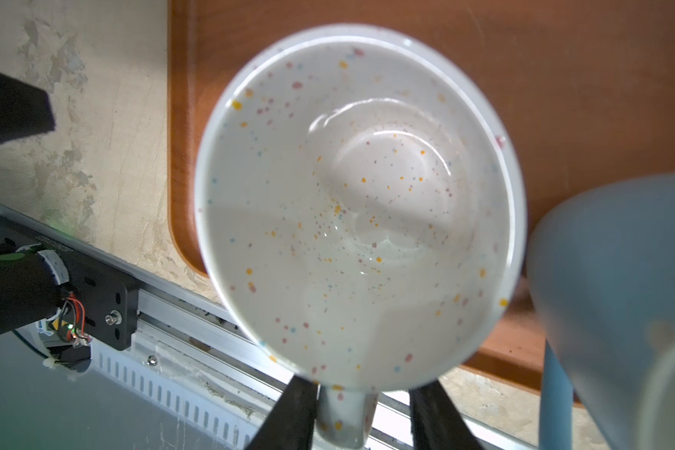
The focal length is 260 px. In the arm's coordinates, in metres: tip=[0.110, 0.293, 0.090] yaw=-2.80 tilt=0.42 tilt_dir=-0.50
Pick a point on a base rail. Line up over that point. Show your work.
Base rail: pixel (191, 316)
Going straight down, the gripper lands at: (394, 290)
Error right in the image ≈ -0.176 m
Error up in the image ≈ -0.046 m
Image right, in the arm's axes = (cos(yaw), sin(yaw)) = (cos(-2.80), sin(-2.80)) = (-0.942, -0.335)
Image up, in the arm's axes = (-sin(yaw), cos(yaw)) = (0.335, -0.942)
Move = error right × image right + error up × image up = -0.176 × (-0.942, -0.335) + (-0.046) × (0.335, -0.942) = (0.150, 0.102) m
New position = tip + move = (0.110, 0.293) + (0.150, 0.102) = (0.260, 0.395) m
Length of the move = √(0.150² + 0.102²) = 0.181 m
Already lined up (within 0.02 m)? 0.181 ≥ 0.02, so no
